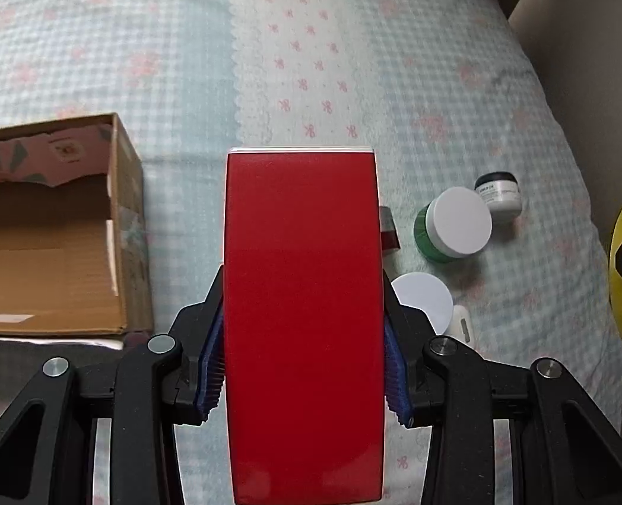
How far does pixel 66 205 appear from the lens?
30.4 centimetres

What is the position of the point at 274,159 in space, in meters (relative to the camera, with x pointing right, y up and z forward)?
(-0.010, 0.024, 0.093)

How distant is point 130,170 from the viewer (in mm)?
278

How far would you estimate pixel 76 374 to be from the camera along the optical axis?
6.9cm

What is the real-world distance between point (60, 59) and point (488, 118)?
1.858ft

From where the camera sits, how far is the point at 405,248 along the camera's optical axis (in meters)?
0.372

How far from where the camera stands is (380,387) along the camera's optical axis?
8.9 cm

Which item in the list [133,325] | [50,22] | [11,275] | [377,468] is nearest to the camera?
[377,468]

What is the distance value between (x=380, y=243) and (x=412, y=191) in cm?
31.3

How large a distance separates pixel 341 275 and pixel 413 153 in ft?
1.122

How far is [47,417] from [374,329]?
0.077m

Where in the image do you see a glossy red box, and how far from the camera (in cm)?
[303, 326], 8.9 cm

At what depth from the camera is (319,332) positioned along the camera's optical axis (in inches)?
3.50

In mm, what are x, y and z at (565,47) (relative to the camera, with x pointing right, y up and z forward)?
(543, 396, 536)

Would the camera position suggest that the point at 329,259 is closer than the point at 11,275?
Yes

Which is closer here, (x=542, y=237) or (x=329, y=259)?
(x=329, y=259)

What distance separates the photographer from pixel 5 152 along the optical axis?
235 mm

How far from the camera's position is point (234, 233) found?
0.090 meters
